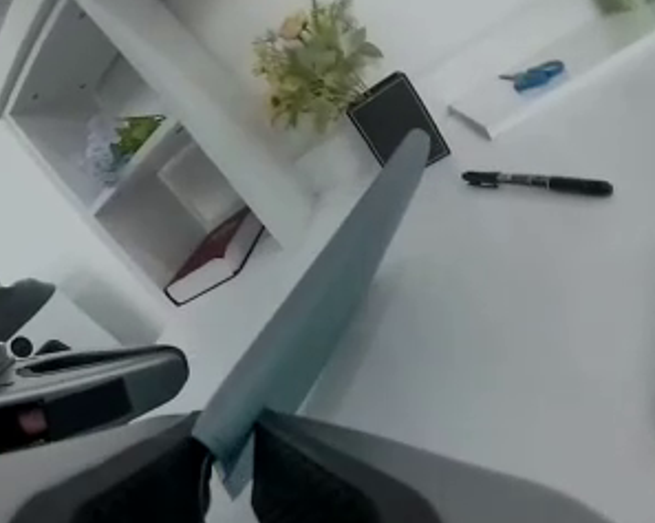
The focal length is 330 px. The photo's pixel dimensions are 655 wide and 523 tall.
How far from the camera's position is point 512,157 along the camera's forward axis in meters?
0.336

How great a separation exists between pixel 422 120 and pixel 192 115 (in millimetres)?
295

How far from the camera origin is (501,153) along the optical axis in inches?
13.99

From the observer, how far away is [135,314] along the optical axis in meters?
0.979

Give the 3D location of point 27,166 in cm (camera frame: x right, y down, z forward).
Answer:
(-85.9, -28.4, 69.7)

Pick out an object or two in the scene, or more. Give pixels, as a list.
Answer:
- folder [327,283]

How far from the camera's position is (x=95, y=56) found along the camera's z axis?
1.510ft

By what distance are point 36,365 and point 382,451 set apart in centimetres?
18.6

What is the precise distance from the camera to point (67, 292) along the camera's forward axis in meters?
0.975

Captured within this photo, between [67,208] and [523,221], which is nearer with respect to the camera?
[523,221]

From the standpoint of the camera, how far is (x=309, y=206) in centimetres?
59.9

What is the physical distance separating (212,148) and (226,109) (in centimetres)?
12.7

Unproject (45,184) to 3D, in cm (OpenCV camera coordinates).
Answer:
(-80.5, -22.9, 72.7)

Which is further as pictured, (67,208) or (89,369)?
(67,208)

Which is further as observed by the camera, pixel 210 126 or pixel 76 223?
pixel 76 223

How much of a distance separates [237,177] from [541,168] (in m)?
0.341

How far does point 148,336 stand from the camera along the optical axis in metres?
1.032

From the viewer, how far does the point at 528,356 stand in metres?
0.174
